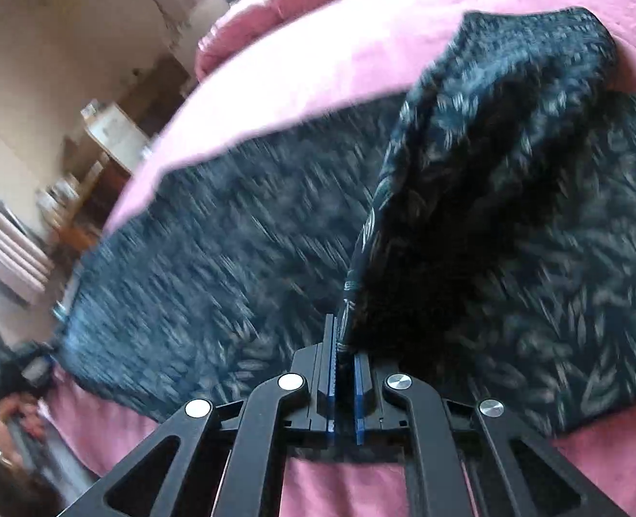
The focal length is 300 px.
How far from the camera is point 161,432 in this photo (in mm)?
56

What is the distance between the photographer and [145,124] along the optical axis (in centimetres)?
165.6

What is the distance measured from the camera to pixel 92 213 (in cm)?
142.5

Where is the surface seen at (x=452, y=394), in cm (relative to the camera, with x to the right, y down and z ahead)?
(4.5, 4.7, 8.7)

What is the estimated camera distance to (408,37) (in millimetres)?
233

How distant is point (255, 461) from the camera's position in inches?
1.93

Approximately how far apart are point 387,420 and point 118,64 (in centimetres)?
267.7

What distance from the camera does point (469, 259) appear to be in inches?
3.99

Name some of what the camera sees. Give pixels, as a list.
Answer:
- pants (228, 229)

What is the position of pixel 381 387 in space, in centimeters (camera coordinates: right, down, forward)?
(1.7, 3.5, 7.5)

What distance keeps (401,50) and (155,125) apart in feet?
6.814

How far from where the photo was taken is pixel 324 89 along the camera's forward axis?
24.7 centimetres

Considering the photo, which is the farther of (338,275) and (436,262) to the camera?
(338,275)

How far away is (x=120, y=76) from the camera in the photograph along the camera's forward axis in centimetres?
165.3

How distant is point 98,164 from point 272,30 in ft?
3.893

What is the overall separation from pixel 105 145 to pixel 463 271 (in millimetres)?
1768

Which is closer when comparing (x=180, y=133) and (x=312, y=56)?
(x=312, y=56)

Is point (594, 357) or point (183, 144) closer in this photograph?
point (594, 357)
